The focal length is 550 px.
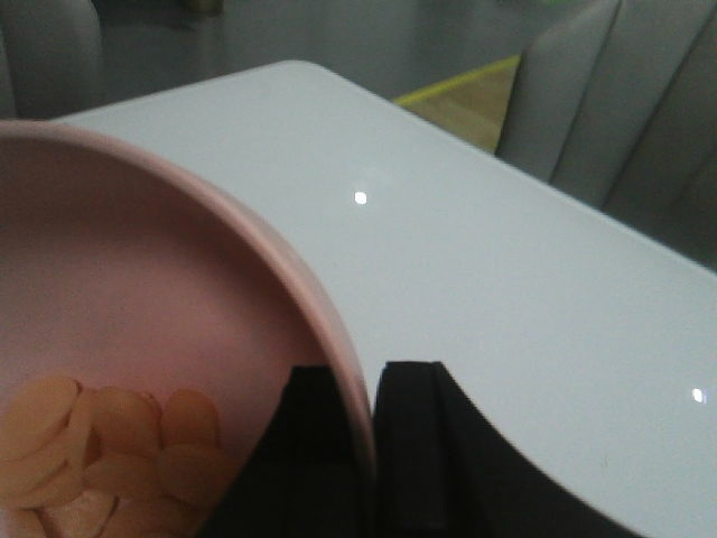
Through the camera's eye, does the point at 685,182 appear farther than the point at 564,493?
Yes

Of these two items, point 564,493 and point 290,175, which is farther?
point 290,175

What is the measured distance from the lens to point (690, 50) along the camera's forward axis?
37.57 inches

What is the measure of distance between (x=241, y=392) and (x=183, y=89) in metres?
0.655

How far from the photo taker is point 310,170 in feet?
2.033

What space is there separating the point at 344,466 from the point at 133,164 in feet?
0.229

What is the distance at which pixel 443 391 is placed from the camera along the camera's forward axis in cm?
10.1

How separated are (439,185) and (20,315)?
531 millimetres

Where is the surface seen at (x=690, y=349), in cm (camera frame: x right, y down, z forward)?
(29.1, 8.1, 48.4)

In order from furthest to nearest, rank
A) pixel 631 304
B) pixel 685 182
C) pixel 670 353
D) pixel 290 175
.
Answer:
1. pixel 685 182
2. pixel 290 175
3. pixel 631 304
4. pixel 670 353

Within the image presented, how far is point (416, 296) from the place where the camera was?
1.593 feet

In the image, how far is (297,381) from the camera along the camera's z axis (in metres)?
0.106

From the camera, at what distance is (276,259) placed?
0.096 meters

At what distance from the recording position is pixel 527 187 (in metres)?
0.658

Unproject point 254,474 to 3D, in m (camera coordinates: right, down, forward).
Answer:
(-0.014, 0.031, 0.079)

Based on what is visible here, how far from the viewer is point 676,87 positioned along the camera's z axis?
973 millimetres

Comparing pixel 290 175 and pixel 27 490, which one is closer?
pixel 27 490

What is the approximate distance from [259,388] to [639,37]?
41.99 inches

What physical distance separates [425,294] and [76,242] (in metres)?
0.376

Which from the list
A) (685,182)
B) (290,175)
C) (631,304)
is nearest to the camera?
(631,304)

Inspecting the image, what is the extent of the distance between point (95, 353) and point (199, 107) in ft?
1.942

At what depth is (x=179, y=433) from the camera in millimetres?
151

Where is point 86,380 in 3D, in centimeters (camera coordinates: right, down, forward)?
(-7.5, 3.5, 15.5)
